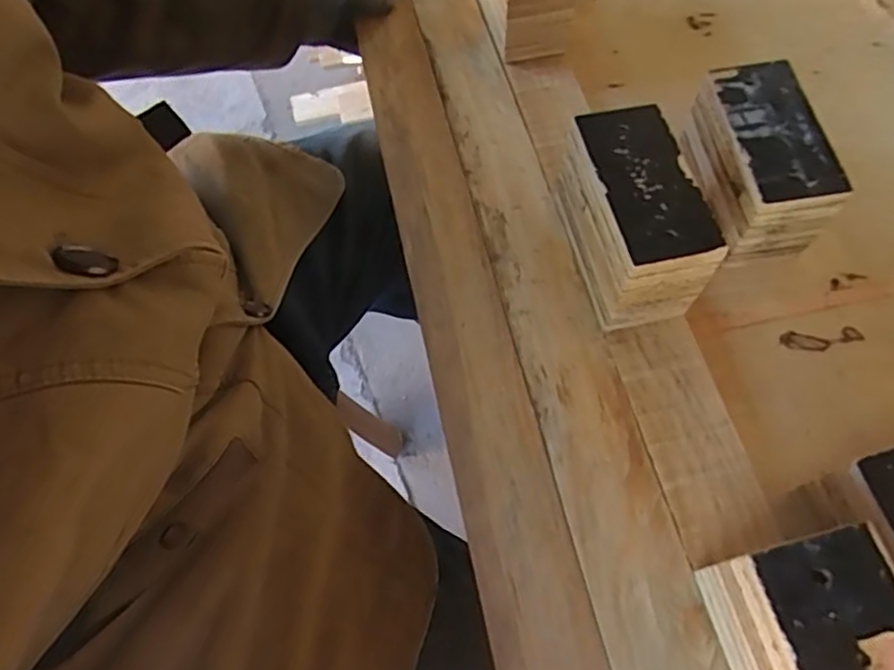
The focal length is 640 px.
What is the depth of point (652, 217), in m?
0.400
